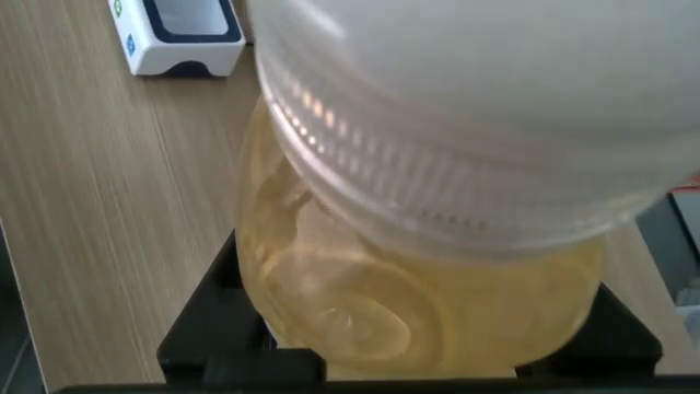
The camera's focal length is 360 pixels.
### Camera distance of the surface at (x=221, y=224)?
Looking through the camera, the surface at (x=221, y=224) is about 38.0 cm away.

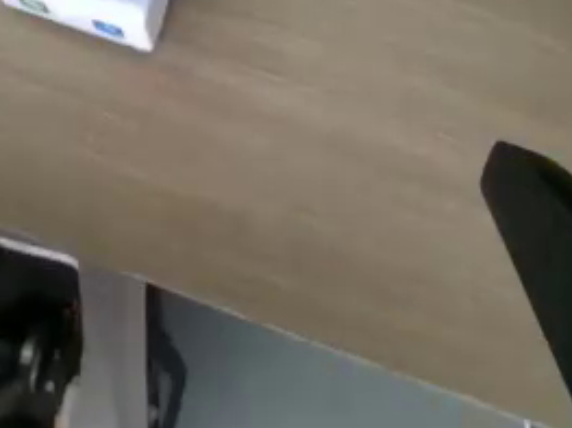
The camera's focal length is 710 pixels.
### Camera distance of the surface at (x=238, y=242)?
Looking through the camera, the surface at (x=238, y=242) is about 39.6 cm away.

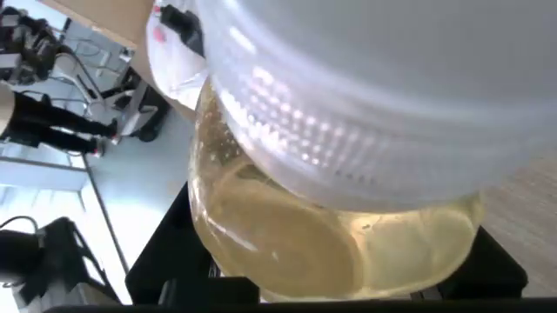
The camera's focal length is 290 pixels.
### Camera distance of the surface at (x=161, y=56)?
Looking through the camera, the surface at (x=161, y=56) is about 50.4 cm away.

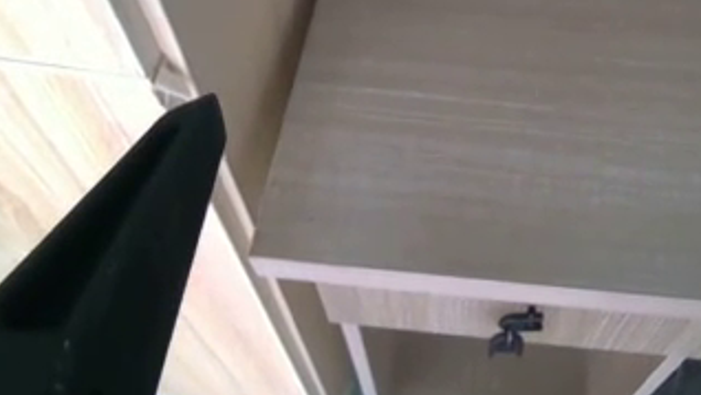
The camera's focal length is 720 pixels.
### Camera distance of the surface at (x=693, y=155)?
Looking through the camera, the surface at (x=693, y=155) is about 44.1 cm away.

